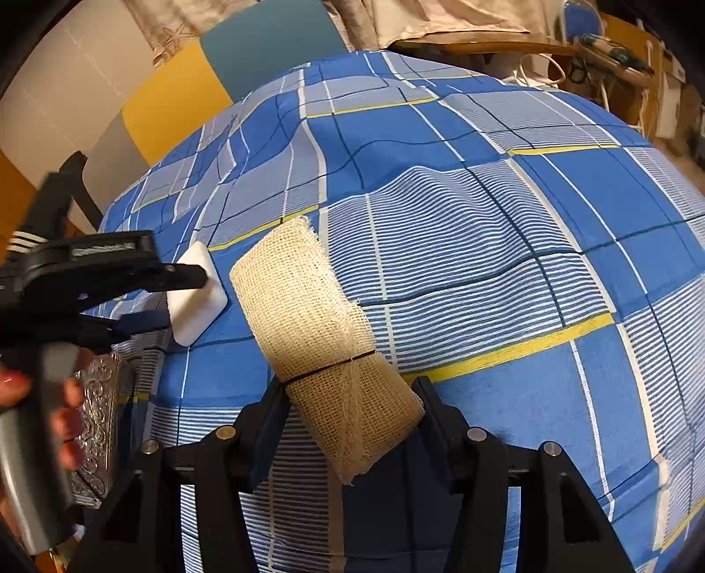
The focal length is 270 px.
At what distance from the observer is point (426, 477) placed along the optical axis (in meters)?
0.104

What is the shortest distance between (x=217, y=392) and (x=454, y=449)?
164 mm

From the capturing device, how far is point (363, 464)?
0.091 m

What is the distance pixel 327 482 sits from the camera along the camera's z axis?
0.118m

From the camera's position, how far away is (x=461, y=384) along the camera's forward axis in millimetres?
119

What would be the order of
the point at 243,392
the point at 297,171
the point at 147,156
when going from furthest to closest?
1. the point at 147,156
2. the point at 297,171
3. the point at 243,392

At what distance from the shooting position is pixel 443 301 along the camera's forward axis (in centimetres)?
14.3

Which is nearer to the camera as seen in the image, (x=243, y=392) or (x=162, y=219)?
(x=243, y=392)

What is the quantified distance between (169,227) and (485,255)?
1.447 feet

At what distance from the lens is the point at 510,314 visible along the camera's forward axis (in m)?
0.124

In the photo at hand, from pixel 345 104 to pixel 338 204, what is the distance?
18.2 cm

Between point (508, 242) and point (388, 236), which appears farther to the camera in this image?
point (388, 236)

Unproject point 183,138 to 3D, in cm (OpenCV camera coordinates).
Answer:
(-54.1, -55.2, 62.7)

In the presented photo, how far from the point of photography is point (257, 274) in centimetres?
11.1

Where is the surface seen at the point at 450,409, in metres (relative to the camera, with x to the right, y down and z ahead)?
(0.037, 0.038, 0.092)

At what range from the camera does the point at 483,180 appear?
0.171 meters

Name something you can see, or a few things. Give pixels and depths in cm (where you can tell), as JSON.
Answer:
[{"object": "beige mesh fabric roll", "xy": [308, 317]}, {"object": "sheet", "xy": [484, 221], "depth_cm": 15.5}, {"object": "silver embossed box", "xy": [99, 414]}]

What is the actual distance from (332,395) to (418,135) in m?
0.247
